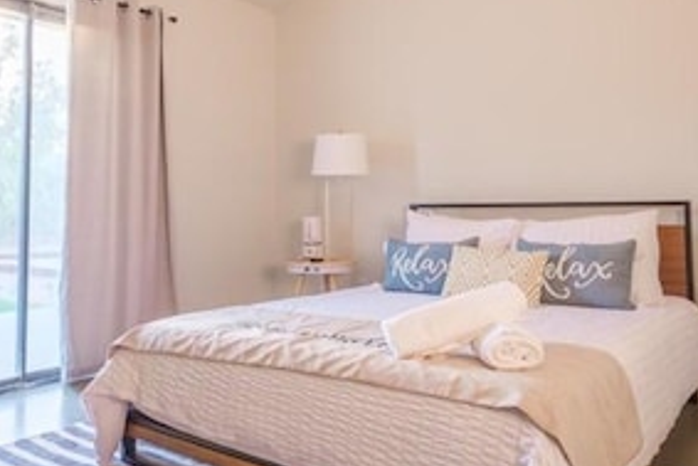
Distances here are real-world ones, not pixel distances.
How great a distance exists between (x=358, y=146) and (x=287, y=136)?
95cm

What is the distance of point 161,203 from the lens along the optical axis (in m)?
4.07

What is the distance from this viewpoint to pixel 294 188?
489 cm

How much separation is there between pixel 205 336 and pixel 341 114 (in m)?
2.75

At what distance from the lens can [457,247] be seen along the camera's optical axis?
324cm

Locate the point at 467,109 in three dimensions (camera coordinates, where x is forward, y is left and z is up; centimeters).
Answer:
(405, -77, 82)

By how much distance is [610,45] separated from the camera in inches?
139

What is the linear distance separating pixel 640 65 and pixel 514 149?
2.74 feet

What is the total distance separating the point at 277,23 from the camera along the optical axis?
4.94m

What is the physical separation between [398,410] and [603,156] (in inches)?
96.3

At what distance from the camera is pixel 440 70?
13.6ft

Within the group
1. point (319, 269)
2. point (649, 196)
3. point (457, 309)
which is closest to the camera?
point (457, 309)

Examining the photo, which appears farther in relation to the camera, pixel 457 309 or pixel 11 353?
pixel 11 353

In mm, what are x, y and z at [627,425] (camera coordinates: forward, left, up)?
(1961, -828, -559)

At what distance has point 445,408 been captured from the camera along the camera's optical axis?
170 centimetres

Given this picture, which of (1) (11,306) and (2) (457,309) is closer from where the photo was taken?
(2) (457,309)

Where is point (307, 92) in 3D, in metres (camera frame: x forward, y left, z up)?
(4.80, 0.33, 1.12)

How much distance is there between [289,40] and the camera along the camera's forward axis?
4874 mm

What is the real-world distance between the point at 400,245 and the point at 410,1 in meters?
1.83

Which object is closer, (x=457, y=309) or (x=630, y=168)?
(x=457, y=309)

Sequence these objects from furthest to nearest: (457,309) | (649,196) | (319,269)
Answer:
(319,269), (649,196), (457,309)

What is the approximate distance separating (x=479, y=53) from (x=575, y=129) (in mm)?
797

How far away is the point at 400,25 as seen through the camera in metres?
4.31
